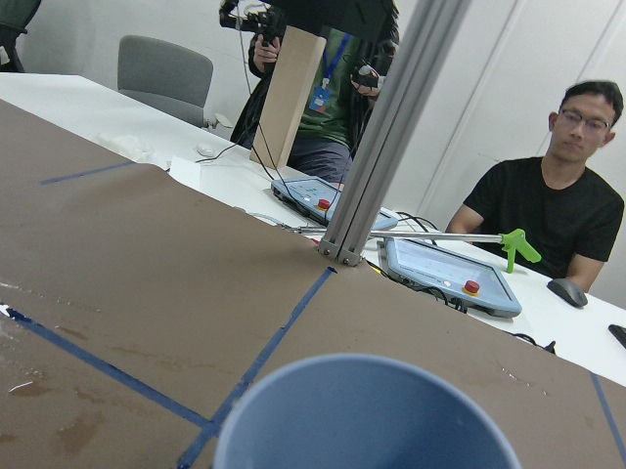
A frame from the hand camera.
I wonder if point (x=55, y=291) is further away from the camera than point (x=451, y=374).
No.
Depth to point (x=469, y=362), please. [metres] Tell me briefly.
Maybe 0.569 metres.
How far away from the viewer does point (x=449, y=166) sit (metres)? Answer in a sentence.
It's 2.476 metres away.
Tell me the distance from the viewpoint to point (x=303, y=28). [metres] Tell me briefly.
Looks like 1.229 metres.
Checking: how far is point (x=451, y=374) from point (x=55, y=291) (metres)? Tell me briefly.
Straight line: 0.436 metres.
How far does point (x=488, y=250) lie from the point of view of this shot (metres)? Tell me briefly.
Maybe 1.366 metres.
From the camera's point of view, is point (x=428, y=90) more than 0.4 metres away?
Yes.
